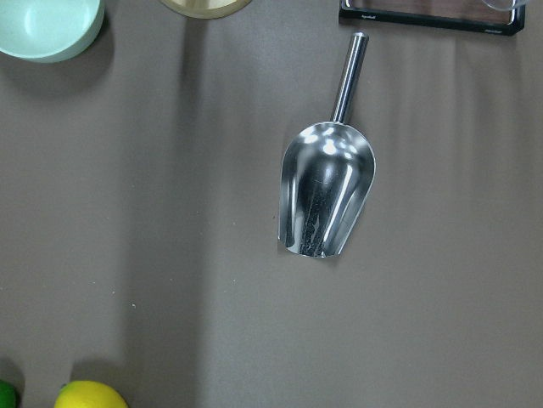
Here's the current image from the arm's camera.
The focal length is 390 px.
Operator: Estimate how far from the lens the spot at pixel 19,48 is.
Robot: About 42.3 cm
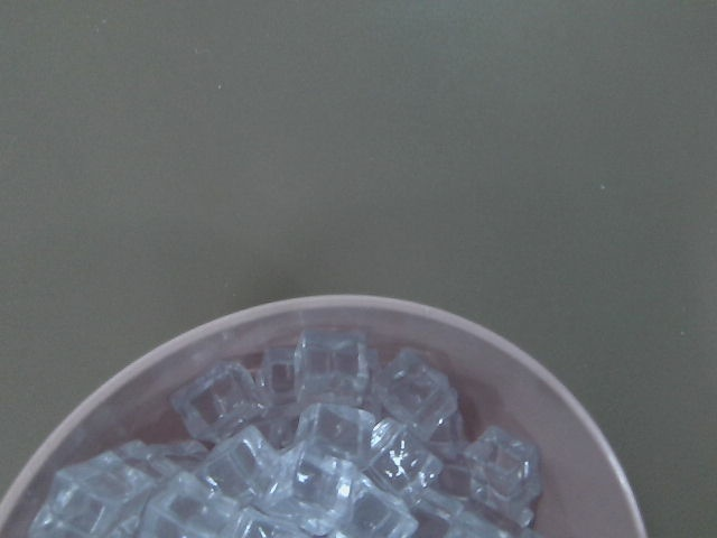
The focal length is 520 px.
Operator: Estimate how far from the lens the spot at pixel 83,337 is.
Robot: About 22.5 cm
